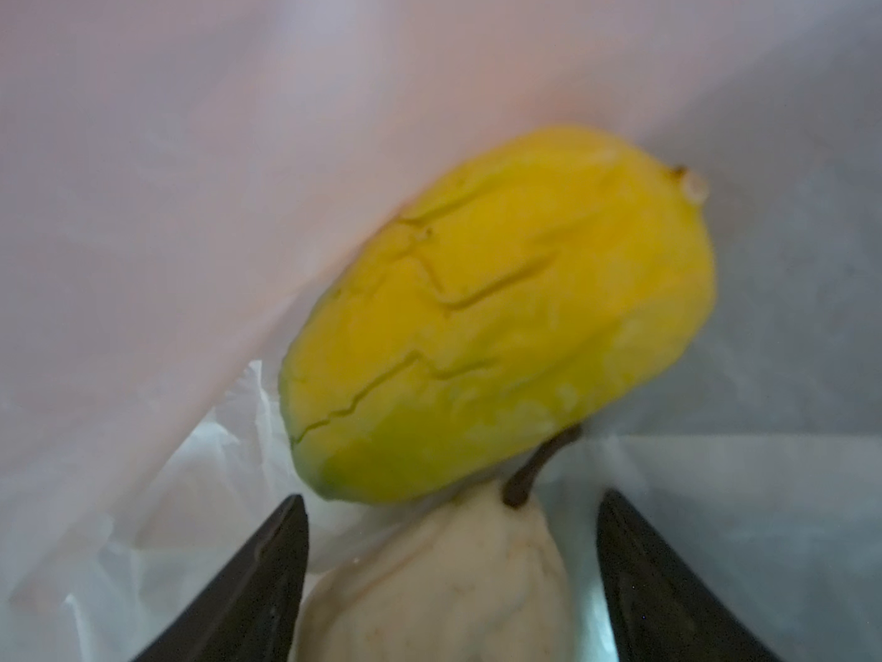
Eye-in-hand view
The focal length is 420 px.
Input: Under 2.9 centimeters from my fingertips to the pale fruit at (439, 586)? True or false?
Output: true
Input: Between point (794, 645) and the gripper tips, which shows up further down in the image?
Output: point (794, 645)
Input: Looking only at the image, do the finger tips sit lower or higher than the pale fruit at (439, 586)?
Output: higher
